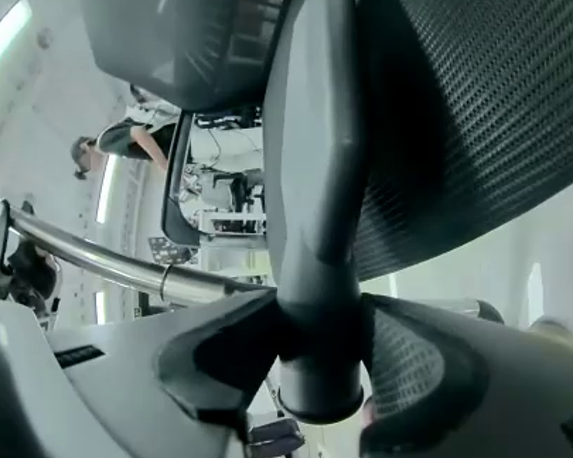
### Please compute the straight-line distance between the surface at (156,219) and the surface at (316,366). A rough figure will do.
~608cm

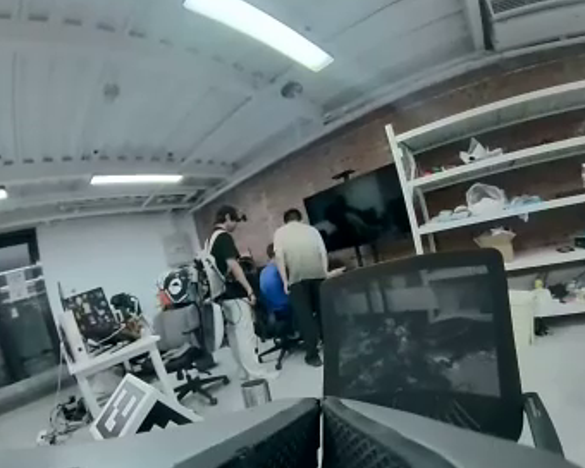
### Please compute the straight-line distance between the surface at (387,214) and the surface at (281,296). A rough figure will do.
~143cm

